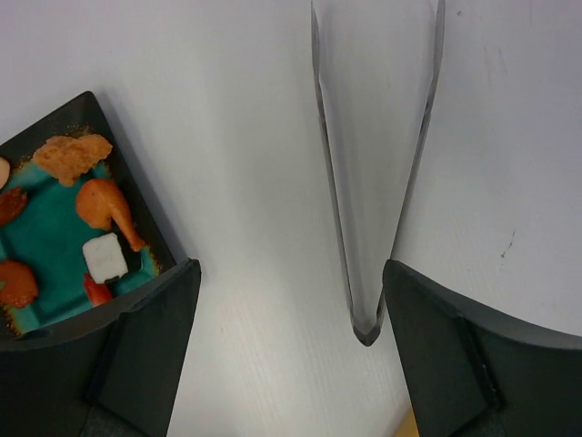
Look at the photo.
The camera depth at the spot at pixel x=152, y=85 is 0.327 meters.
The spot at pixel x=93, y=312 has a depth from the camera of 0.092 meters.
Between the spot at pixel x=412, y=277 and the spot at pixel x=226, y=370, the one that lies farther from the camera is the spot at pixel x=226, y=370.
In camera coordinates, the spot at pixel x=115, y=262 has a depth of 0.304 meters.
The distance between the lens and the spot at pixel x=242, y=155 is 0.316 meters.
